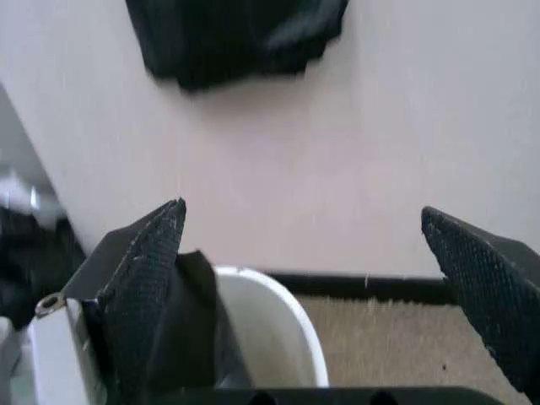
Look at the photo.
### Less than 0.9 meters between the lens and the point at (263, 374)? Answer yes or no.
yes

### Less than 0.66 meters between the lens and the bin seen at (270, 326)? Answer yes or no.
yes

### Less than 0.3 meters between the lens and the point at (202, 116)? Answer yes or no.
no

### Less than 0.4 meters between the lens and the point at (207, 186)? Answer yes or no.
no

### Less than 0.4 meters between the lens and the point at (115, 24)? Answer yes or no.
no

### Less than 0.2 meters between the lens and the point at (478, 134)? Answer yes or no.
no

